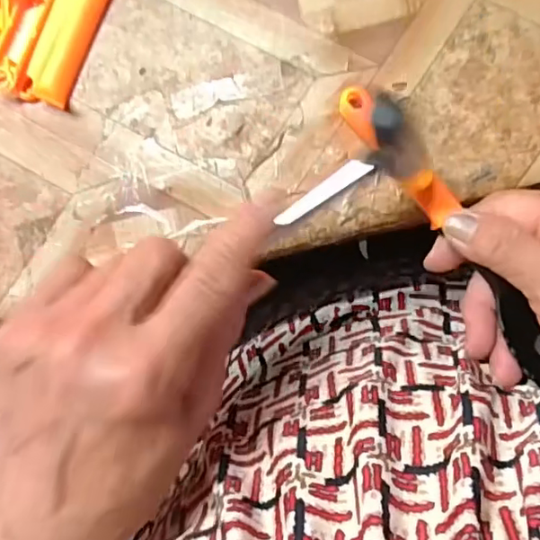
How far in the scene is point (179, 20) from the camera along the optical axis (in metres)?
0.281

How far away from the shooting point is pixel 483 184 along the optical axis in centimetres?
25.7

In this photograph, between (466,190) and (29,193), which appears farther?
(29,193)

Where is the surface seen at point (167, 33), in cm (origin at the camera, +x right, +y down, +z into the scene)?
(-5.1, -11.9, 28.2)

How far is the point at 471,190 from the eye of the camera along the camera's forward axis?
258mm

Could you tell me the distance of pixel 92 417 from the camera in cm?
19.9

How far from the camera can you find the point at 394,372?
25.9cm

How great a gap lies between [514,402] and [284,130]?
161mm

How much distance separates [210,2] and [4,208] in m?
0.147

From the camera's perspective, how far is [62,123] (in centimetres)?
29.0

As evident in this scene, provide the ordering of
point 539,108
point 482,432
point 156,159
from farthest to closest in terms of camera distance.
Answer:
1. point 156,159
2. point 539,108
3. point 482,432

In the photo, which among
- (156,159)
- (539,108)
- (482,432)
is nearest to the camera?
(482,432)

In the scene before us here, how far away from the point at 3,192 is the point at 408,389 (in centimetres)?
22.3

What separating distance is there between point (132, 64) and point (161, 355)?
16.3 centimetres

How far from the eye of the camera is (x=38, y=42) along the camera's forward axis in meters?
0.286

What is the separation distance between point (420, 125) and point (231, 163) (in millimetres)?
93

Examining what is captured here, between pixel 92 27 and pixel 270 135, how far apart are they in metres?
0.107

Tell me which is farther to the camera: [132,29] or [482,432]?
[132,29]

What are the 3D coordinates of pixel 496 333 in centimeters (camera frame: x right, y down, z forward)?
(10.5, 2.9, 25.8)

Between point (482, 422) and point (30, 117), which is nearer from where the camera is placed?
point (482, 422)

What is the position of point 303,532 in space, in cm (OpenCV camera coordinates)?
(1.2, 8.8, 19.6)

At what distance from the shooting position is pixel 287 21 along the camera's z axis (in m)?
0.270

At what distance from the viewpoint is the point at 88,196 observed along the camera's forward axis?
28.9 cm
